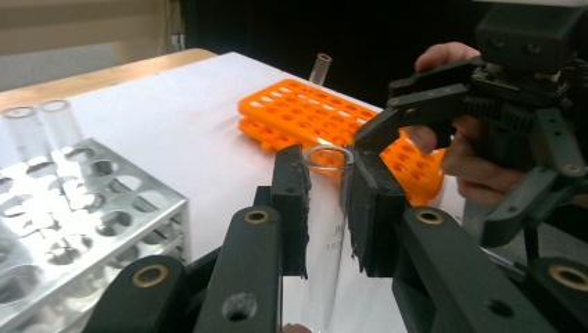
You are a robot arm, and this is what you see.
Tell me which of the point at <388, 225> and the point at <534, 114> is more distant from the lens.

the point at <534, 114>

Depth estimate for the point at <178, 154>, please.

0.342 metres

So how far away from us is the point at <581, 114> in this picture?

0.164 metres

